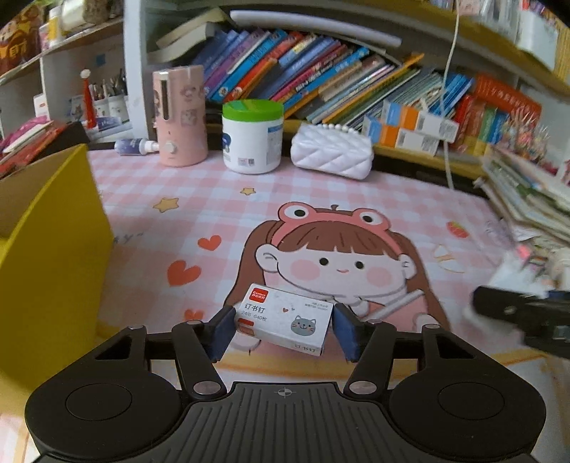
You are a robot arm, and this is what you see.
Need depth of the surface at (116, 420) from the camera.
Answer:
Maybe 4.1 cm.
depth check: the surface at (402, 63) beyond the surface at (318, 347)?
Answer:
yes
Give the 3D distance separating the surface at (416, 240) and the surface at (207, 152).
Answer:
About 35.6 cm apart.
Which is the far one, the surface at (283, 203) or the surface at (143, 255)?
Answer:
That would be the surface at (283, 203).
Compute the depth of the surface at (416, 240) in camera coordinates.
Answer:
The camera is 30.2 cm from the surface at (416, 240).
